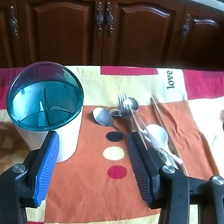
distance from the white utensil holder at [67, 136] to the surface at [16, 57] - 0.720 meters
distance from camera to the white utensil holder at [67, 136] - 0.253 meters
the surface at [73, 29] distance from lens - 0.717 meters
